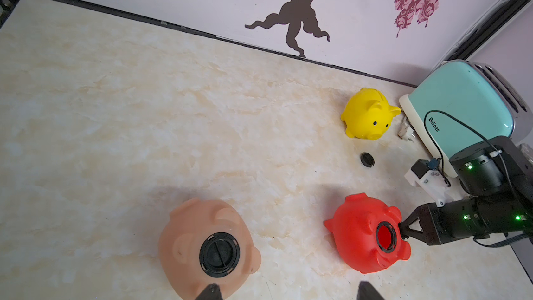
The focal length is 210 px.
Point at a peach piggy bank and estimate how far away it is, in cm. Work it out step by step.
Pixel: (209, 252)
Endpoints: (180, 205), (231, 294)
Size in pixels = sqrt((231 - 180)^2 + (294 - 205)^2) = 103 px
Actual size ≈ 11.1 cm
Depth = focal length * actual size / size in pixels = 210 * 11.1 / 103 = 22.6 cm
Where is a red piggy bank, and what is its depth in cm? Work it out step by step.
Pixel: (363, 225)
Endpoints: (335, 245), (401, 218)
Size in pixels = sqrt((401 - 335)^2 + (245 - 218)^2) = 71 px
Actual size ≈ 11.0 cm
Depth = focal length * actual size / size in pixels = 210 * 11.0 / 71 = 32.5 cm
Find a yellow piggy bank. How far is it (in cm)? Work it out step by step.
Pixel: (367, 115)
Endpoints: (348, 101), (385, 131)
Size in pixels = sqrt((385 - 348)^2 + (131 - 101)^2) = 48 px
Actual size ≈ 11.0 cm
Depth = focal length * actual size / size in pixels = 210 * 11.0 / 48 = 48.1 cm
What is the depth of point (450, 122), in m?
0.574
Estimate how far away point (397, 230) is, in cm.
33.7
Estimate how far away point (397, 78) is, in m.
0.828
